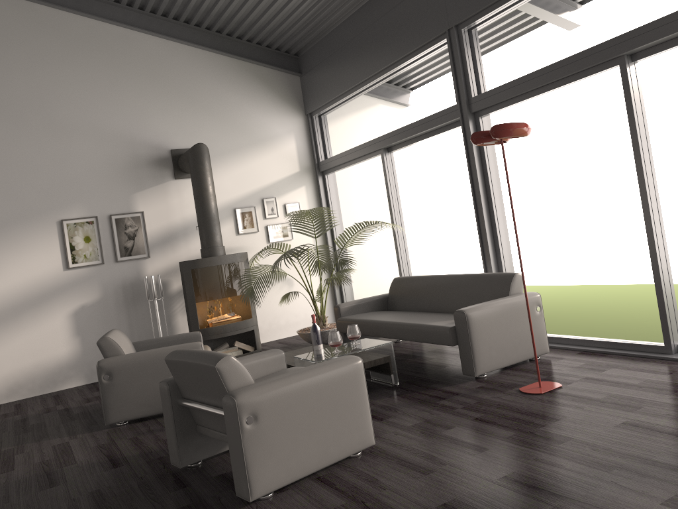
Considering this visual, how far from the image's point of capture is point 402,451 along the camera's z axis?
127 inches

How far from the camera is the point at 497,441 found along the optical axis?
10.3 ft

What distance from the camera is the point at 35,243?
21.9 ft

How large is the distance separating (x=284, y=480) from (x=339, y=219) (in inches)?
228

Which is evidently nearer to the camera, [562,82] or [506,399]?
[506,399]

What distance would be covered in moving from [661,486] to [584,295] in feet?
18.5

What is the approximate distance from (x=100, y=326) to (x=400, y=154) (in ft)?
16.5

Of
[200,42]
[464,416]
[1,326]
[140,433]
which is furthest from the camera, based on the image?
[200,42]

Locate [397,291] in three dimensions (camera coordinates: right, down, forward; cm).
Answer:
(62, 63, 624)

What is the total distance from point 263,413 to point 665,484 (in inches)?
69.9

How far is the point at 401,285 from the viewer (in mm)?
6209

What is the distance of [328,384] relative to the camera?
311 cm

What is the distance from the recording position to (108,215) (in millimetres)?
7068

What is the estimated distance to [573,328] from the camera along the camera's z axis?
5768 mm

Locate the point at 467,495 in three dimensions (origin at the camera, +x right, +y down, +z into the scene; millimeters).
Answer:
(566, 1158, 2579)

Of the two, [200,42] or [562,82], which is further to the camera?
[200,42]

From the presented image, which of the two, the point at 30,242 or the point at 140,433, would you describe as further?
the point at 30,242

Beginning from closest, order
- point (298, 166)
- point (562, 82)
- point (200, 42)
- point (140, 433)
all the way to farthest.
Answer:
point (140, 433) < point (562, 82) < point (200, 42) < point (298, 166)

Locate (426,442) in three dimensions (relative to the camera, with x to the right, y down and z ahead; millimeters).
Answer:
(493, 1182, 3295)

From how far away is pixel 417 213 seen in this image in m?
9.32

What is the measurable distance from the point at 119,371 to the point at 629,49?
179 inches

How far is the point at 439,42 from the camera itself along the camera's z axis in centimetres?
590

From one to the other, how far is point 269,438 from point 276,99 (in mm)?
6174
